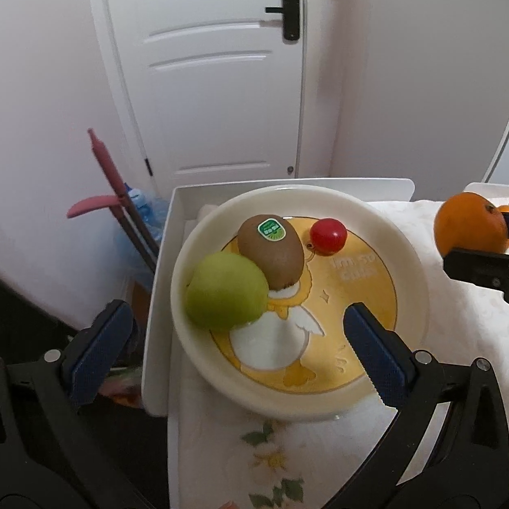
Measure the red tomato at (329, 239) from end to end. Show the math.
Physical span ≈ 3.1 cm
Edge pixels: (327, 218), (331, 255)
Span in the image = √((331 - 327)² + (255 - 218)²) = 37 px
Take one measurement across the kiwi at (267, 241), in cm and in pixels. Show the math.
Physical span ≈ 6.0 cm
Edge pixels: (249, 218), (299, 279)
Span in the image = √((299 - 249)² + (279 - 218)²) = 79 px
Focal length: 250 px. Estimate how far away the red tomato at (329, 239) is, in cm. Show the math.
Depth = focal length · physical span / span in the image = 250 · 3.1 / 37 = 20.9 cm
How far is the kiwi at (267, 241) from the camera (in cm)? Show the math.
Depth = focal length · physical span / span in the image = 250 · 6.0 / 79 = 19.0 cm
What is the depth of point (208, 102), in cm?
95.4
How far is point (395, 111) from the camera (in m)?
0.589
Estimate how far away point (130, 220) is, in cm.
41.3
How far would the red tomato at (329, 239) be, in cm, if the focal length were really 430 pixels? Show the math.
Depth = focal length · physical span / span in the image = 430 · 3.1 / 37 = 36.0 cm
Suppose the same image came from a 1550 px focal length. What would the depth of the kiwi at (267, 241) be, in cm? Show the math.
Depth = focal length · physical span / span in the image = 1550 · 6.0 / 79 = 117.7 cm
